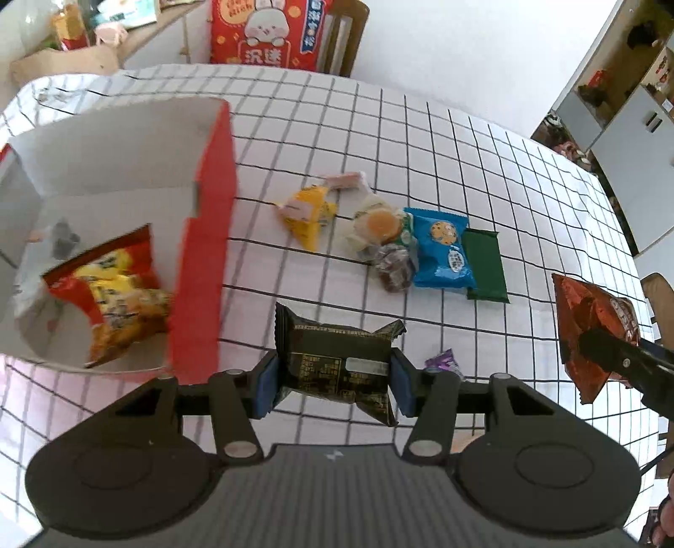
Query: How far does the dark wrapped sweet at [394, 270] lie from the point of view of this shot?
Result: 25.8 centimeters
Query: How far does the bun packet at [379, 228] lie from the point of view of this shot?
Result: 27.0 centimeters
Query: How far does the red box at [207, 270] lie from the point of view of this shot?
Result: 19.8 centimeters
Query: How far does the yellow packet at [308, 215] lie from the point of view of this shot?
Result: 26.8 centimeters
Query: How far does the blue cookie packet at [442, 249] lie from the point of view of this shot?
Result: 26.8 centimeters
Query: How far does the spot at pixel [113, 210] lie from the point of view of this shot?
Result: 26.5 centimeters
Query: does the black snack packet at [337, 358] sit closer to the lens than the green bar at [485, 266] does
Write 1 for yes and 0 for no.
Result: 1
